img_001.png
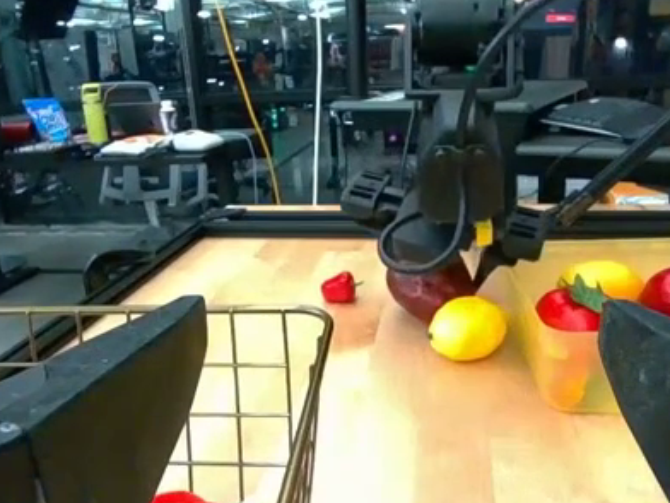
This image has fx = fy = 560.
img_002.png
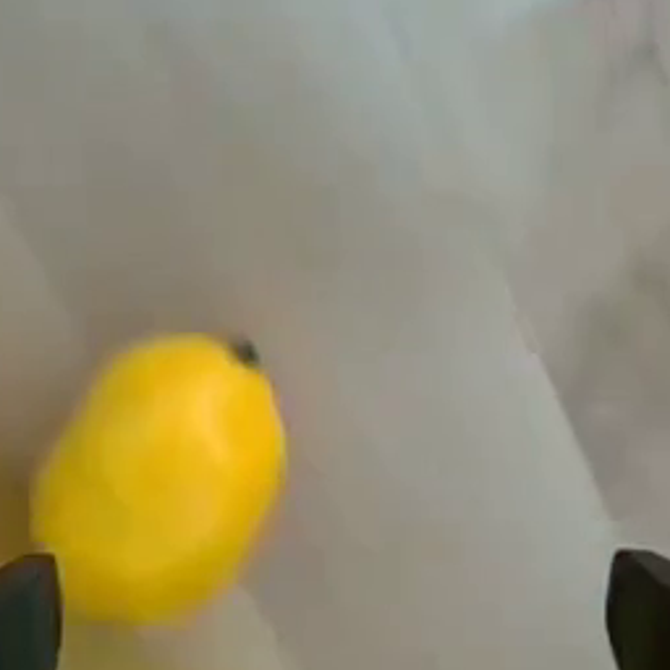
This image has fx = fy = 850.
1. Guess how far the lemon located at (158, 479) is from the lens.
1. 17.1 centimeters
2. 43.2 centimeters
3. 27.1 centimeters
1
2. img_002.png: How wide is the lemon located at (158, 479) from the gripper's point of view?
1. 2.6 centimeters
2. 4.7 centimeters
2
